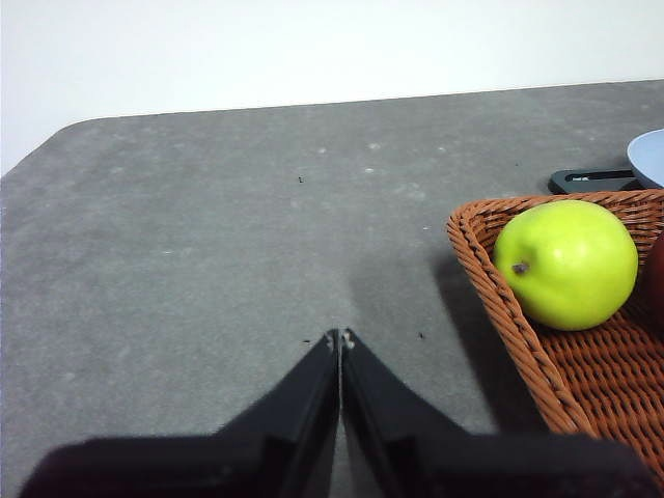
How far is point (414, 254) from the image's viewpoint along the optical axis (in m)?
0.374

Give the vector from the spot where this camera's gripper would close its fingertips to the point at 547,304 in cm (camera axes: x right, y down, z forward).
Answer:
(10.6, -0.1, 12.2)

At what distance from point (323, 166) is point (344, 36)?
272mm

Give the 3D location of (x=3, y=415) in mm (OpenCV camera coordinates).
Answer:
(-185, 92, 259)

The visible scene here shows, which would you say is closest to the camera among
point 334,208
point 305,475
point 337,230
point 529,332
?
point 305,475

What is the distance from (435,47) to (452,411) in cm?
61.1

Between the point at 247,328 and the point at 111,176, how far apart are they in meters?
0.321

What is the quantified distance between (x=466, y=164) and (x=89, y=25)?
1.780ft

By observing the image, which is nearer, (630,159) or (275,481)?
(275,481)

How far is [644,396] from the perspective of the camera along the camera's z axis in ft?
0.768

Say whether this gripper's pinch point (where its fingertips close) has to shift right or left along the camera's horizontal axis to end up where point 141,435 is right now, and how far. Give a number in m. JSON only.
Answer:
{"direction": "left", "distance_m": 0.103}

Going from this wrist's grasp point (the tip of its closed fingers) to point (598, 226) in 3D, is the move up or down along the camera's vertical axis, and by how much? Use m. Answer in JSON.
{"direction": "up", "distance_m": 0.042}

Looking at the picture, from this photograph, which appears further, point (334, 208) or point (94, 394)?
point (334, 208)

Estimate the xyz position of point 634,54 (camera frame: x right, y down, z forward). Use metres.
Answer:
(0.470, -0.312, 0.754)

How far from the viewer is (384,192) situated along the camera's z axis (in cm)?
46.8

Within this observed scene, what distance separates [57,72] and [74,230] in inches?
14.89

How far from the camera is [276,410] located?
3.42 inches

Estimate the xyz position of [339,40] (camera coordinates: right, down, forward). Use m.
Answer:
(0.000, -0.306, 0.693)

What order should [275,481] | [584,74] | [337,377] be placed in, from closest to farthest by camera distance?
[275,481], [337,377], [584,74]

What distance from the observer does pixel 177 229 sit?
1.385ft

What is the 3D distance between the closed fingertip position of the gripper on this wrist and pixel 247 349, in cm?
18.4

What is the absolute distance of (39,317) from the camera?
0.328 m

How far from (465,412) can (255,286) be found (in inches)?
6.77

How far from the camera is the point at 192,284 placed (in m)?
0.352

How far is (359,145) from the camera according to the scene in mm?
578

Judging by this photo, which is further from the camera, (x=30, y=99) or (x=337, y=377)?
(x=30, y=99)

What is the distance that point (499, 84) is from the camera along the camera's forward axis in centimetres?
75.5
